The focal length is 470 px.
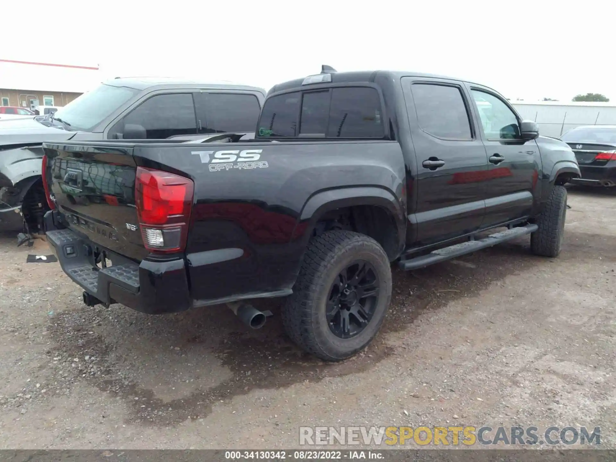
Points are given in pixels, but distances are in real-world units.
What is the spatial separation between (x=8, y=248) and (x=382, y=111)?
4689 mm

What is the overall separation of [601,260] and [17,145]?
6804 mm

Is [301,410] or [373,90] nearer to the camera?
[301,410]

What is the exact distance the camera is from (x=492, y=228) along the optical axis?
4703mm

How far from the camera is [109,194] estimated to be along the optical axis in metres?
2.69

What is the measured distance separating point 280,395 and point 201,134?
12.5 feet

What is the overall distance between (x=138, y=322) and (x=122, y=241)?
4.36 ft

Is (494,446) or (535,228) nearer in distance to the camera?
(494,446)

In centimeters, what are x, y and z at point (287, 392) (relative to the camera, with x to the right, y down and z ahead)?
(-12, 99, 292)

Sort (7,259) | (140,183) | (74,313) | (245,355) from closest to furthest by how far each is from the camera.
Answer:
(140,183) < (245,355) < (74,313) < (7,259)

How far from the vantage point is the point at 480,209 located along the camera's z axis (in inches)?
168

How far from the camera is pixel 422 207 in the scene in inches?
145

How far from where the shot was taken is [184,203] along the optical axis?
2395 mm

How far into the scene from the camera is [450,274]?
5.11 meters

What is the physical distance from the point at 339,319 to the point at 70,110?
4.75m

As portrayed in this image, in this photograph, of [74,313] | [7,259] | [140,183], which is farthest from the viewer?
[7,259]

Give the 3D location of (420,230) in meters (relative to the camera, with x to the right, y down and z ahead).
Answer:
(0.88, 0.00, 3.71)

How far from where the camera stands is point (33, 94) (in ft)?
119

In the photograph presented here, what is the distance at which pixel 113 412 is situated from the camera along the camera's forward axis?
2.71 meters

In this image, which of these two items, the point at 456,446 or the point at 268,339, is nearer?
the point at 456,446

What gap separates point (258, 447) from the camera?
2.44m

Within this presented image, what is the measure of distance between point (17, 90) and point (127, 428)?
40485 mm

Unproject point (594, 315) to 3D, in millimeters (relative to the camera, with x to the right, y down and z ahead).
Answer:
(2455, 725, 4066)
